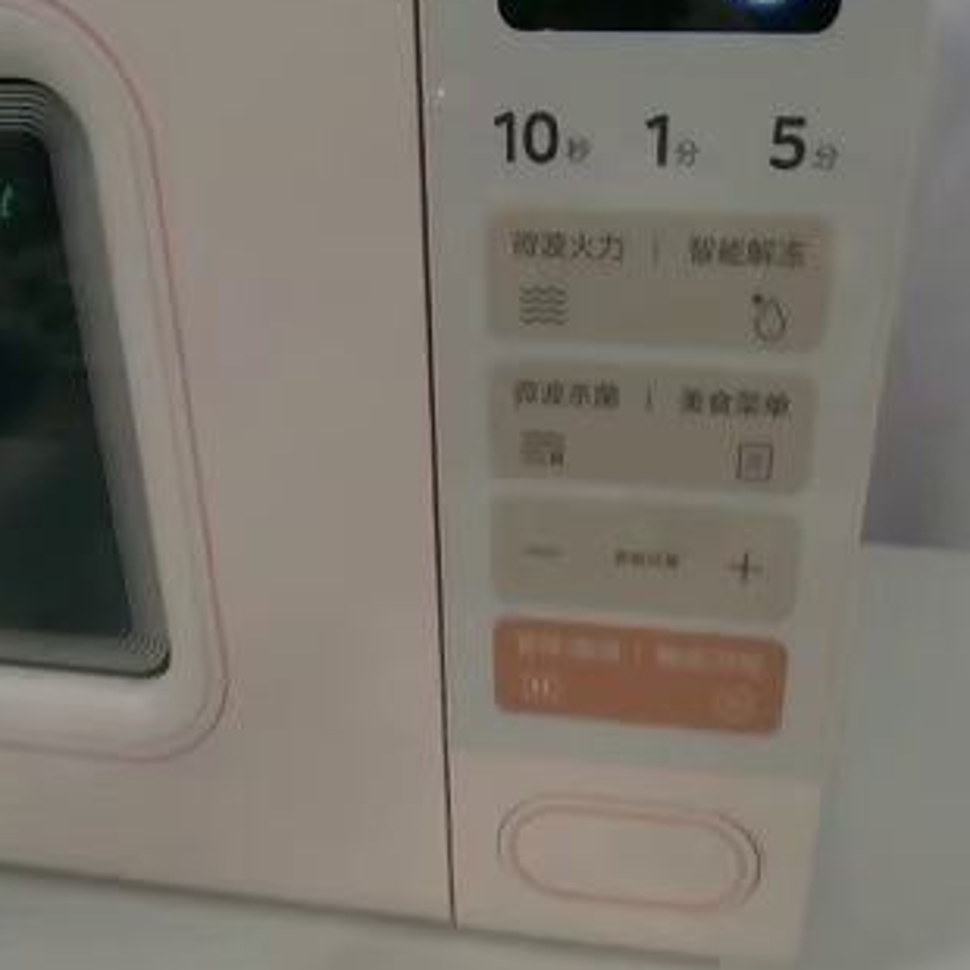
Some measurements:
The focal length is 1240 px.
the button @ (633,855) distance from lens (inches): 10.8
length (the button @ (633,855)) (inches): 2.3
